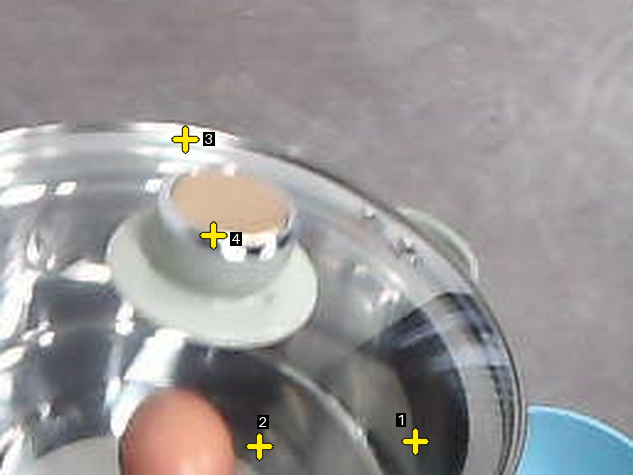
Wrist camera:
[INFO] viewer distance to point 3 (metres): 0.476
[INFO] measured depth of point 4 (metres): 0.347
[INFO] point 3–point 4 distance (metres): 0.137
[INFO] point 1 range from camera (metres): 0.453
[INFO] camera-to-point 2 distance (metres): 0.490
